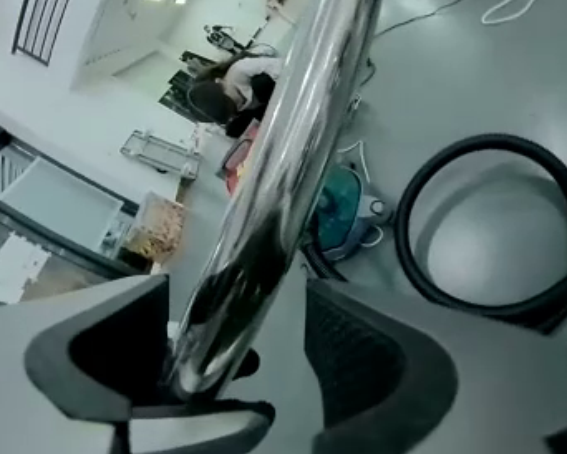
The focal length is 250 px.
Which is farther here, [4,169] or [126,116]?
[126,116]

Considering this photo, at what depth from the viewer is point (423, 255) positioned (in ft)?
2.143

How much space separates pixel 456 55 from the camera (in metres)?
0.690

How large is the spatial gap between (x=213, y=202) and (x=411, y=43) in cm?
190.3

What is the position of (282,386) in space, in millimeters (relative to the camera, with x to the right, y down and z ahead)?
(13, 535, 820)

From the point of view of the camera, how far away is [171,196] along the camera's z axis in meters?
3.122

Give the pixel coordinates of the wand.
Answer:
(305, 91)

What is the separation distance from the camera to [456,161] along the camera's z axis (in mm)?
643

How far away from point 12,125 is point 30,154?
1.497 feet

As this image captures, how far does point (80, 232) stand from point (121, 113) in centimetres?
215.1

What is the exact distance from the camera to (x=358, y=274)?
791mm

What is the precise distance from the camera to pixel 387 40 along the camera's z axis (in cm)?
102.1

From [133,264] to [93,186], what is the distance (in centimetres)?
116.4

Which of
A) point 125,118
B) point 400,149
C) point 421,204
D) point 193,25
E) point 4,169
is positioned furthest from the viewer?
point 193,25

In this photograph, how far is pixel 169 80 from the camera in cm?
525.7

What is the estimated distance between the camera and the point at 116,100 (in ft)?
10.613

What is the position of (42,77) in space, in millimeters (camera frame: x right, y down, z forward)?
(-3557, -2041, 2189)

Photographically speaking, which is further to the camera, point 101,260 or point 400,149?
point 101,260
